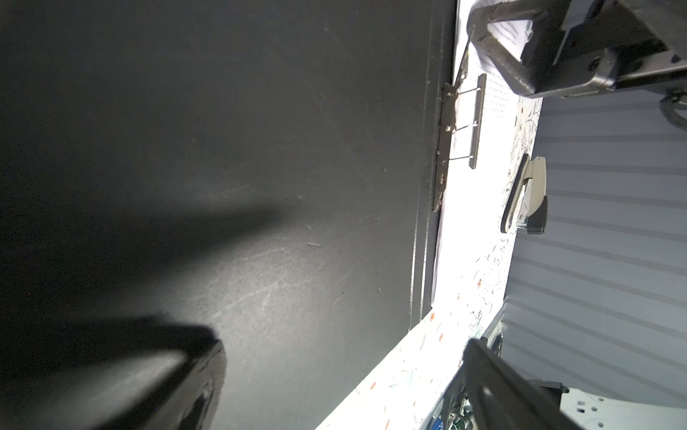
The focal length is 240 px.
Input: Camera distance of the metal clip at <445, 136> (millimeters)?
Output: 210
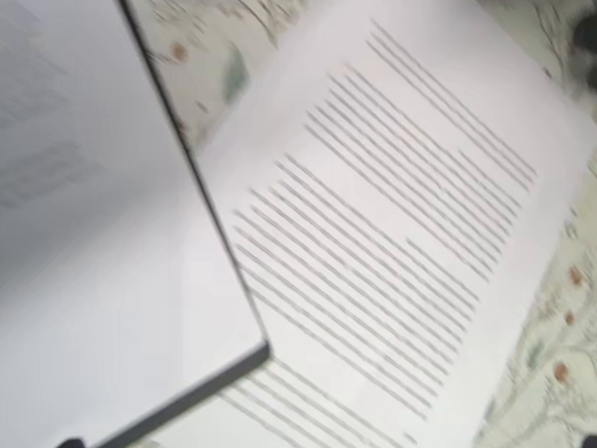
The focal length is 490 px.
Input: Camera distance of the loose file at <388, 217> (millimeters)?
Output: 274
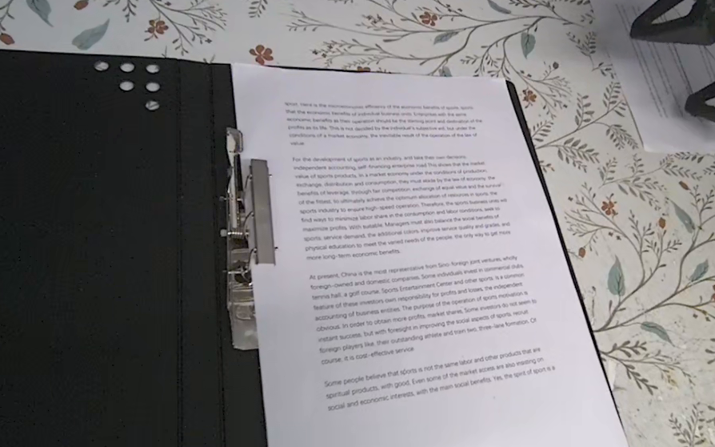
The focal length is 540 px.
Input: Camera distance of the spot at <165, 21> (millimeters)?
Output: 437
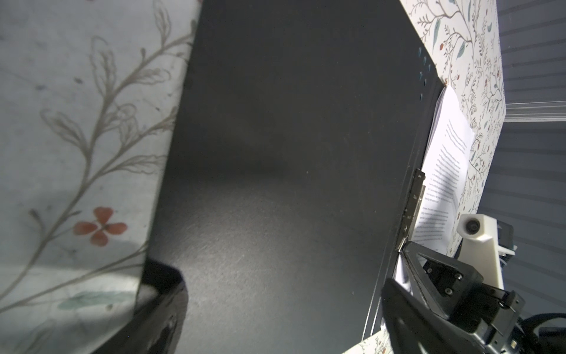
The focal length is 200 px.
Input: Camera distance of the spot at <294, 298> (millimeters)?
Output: 146
